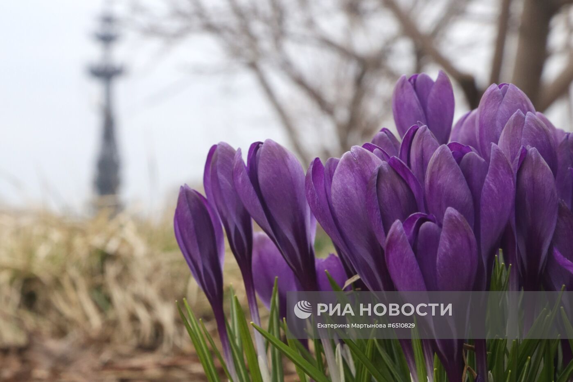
Operator: Is the purple petal @ (287, 207) in excess of 0.49 m from the lens? True or false?
Robot: False
Operator: Given 0.2 m, is the purple crocus flower @ (233, 223) nearer the camera than that? True or false?
Robot: False
Operator: Quick one: depth of point (235, 222)? Answer in meters. Number only.
Robot: 0.271
Operator: How far from the camera would you say point (334, 225) is? Answer in meters. Number only.
Robot: 0.237
